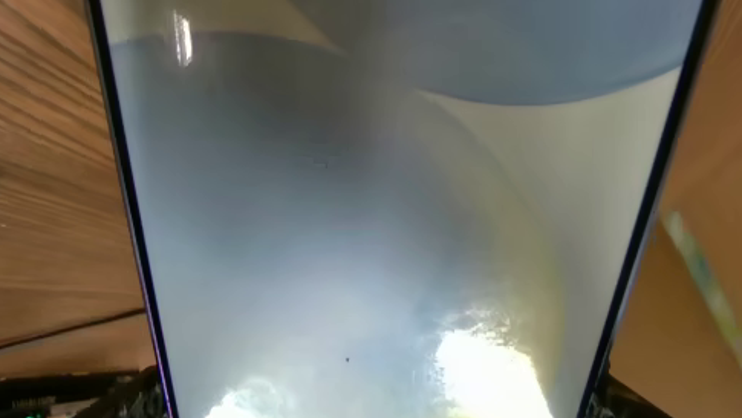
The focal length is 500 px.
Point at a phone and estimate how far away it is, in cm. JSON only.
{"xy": [395, 104], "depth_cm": 6.7}
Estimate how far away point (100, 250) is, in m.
0.27
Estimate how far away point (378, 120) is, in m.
0.07
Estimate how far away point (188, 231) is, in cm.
7.4
